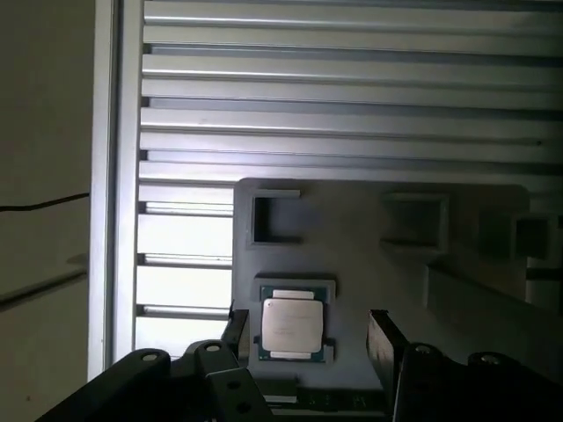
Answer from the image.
depth of the cpu located at 290,328
Measure in m.
I'd estimate 0.24 m.

I'd like to know the distance between the cpu located at 290,328 and the spot at 73,261. Measure in m.
1.09 m or so.

Is it the case that the spot at 73,261 is closer to the camera than the spot at 520,74?
no

